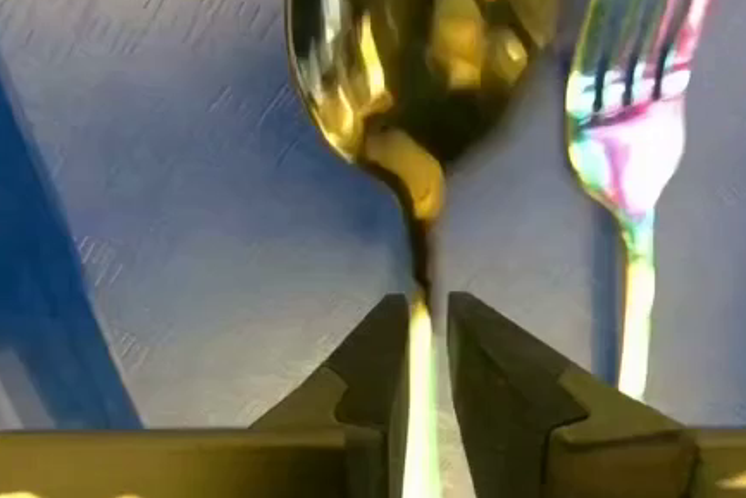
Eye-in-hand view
The side of the gripper that the fork at pixel [646, 130] is on is the right.
In the wrist view, the vertical jog that puts the tool tip in line with the spoon at pixel [412, 45] is 2.0 inches up.
Only counting the approach direction, the fork at pixel [646, 130] is forward of the fingertip plane by 0.8 inches.
